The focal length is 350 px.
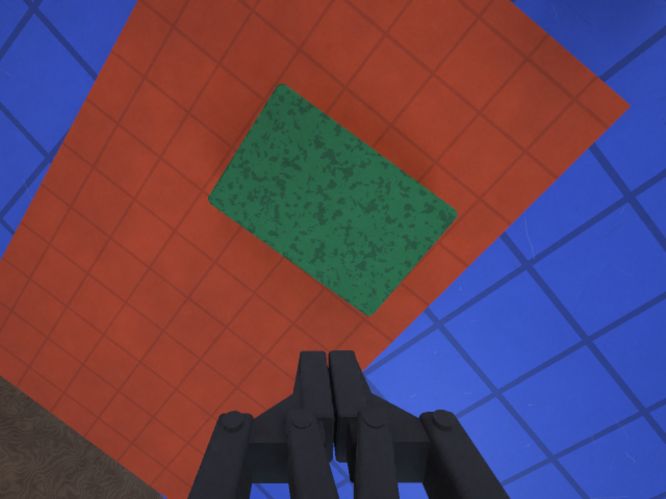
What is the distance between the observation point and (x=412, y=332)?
8.00 inches

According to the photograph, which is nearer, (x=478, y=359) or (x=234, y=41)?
(x=234, y=41)

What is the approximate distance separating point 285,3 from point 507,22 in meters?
0.101

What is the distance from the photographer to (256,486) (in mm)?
231

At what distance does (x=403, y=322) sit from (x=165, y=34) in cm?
19.7

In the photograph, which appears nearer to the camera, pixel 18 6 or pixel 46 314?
pixel 18 6

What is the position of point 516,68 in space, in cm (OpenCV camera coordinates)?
(8.3, -8.3, 17.1)

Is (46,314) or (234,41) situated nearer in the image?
(234,41)

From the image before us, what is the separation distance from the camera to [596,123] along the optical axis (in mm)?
176

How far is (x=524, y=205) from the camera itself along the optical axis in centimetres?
18.5

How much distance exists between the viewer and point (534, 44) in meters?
0.168

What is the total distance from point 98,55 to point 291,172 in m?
0.128

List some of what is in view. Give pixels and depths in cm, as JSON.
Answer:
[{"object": "sponge", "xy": [329, 202], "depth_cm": 15.2}]

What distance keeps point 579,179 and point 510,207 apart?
0.033m

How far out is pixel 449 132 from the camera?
0.581 feet

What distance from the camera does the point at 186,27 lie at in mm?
165

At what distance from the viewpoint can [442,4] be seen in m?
0.164

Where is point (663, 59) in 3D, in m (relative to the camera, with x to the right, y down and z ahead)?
(0.144, -0.084, 0.172)
